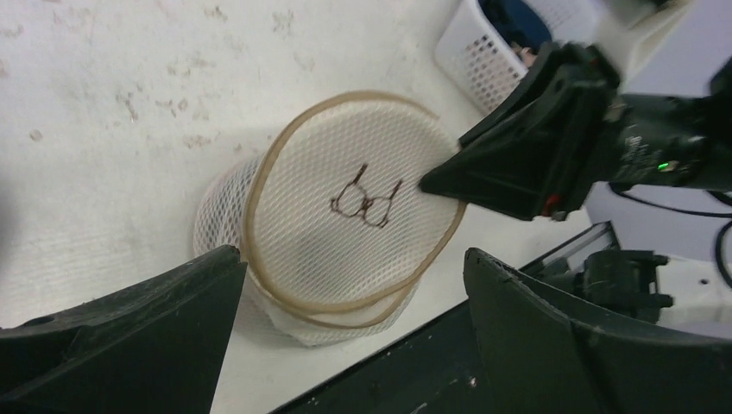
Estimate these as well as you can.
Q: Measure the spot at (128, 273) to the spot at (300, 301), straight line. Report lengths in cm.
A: Just about 12.6 cm.
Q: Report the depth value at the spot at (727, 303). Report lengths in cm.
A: About 36.4 cm.
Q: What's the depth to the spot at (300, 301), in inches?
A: About 9.6 in from the camera.
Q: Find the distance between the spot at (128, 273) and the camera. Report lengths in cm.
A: The spot at (128, 273) sits about 25.9 cm away.
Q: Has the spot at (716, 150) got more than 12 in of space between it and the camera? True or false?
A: false
